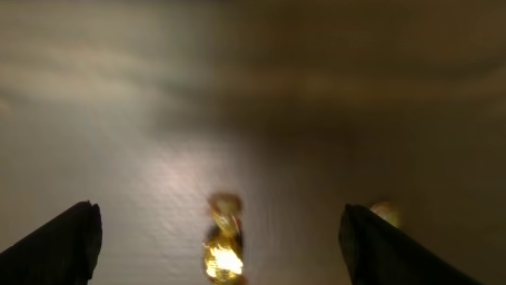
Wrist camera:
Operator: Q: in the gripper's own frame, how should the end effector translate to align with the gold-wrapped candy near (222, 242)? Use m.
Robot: left 0.002, then down 0.087
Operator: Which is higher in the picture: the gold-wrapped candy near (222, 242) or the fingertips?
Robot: the fingertips
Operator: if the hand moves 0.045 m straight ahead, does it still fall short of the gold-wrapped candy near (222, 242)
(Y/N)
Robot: Y
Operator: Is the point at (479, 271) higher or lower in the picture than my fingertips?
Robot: lower
